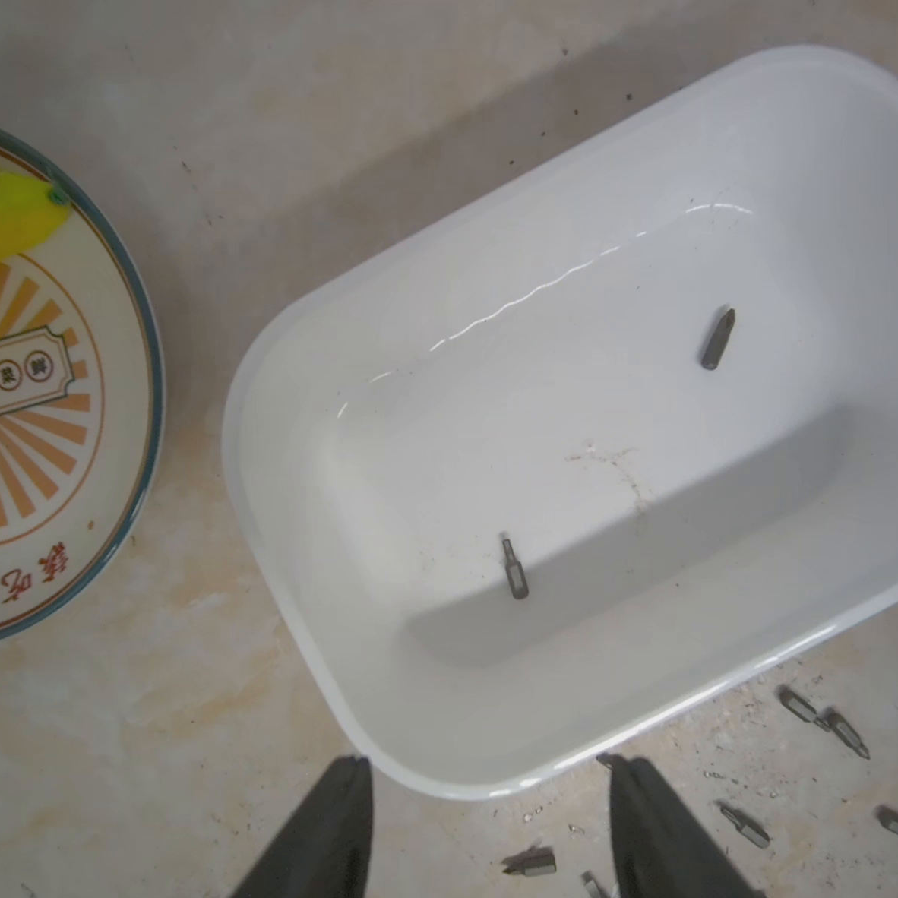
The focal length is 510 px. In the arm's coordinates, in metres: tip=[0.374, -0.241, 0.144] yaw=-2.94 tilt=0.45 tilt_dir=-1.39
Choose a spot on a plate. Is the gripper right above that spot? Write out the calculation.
Plate: at (5, 474)
Where the gripper would land: (465, 588)
Offset right in the image: about -0.198 m
Offset up in the image: about 0.047 m
Image right, in the arm's axes = (cos(yaw), sin(yaw)) = (cos(-2.94), sin(-2.94)) = (-0.980, -0.200)
Image up, in the arm's axes = (-sin(yaw), cos(yaw)) = (0.200, -0.980)
Move = offset right * image right + offset up * image up = -0.198 * (-0.980, -0.200) + 0.047 * (0.200, -0.980) = (0.203, -0.006) m
New position = tip + move = (0.374, -0.241) + (0.203, -0.006) = (0.577, -0.247) m
Distance to move = sqrt(0.203^2 + (-0.006)^2) = 0.203 m
Lined up (within 0.02 m)? 0.203 >= 0.02, so no
